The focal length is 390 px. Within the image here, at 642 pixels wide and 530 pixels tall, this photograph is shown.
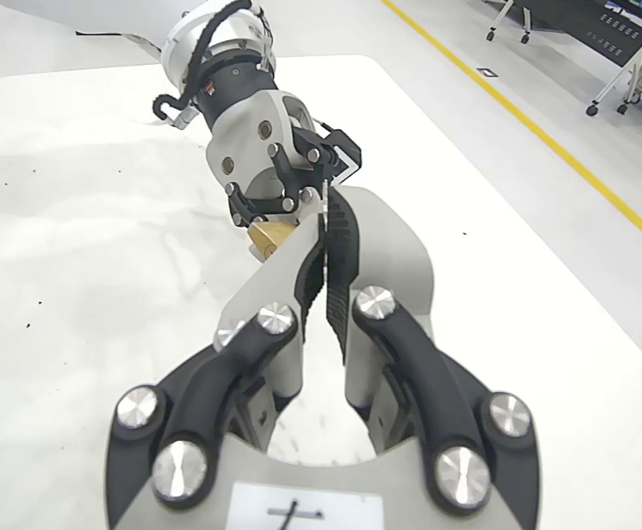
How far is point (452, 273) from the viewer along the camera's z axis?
0.41 metres

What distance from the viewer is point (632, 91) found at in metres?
2.32

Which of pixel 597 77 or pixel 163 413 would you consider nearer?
pixel 163 413

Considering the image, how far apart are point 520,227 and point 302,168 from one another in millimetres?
353

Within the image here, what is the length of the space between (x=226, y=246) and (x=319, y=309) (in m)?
0.11

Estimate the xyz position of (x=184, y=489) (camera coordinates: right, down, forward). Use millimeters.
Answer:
(-20, 34, 60)

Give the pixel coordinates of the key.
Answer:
(321, 199)

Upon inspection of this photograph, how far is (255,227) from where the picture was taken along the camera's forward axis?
0.23m

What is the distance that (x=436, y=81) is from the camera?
2251 millimetres

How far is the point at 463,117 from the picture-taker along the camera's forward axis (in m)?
2.03

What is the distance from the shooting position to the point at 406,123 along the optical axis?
55.5 cm

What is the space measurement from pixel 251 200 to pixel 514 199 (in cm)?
171.8

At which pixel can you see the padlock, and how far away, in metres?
[268,234], 0.226 metres

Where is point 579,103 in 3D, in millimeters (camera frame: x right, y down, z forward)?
(1706, -1048, 2365)

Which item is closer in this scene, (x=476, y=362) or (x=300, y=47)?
(x=476, y=362)

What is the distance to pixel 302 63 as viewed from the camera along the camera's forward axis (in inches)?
24.07

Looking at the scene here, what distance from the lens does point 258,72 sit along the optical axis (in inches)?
9.48

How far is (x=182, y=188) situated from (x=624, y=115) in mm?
3076

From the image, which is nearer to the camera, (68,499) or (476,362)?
(68,499)
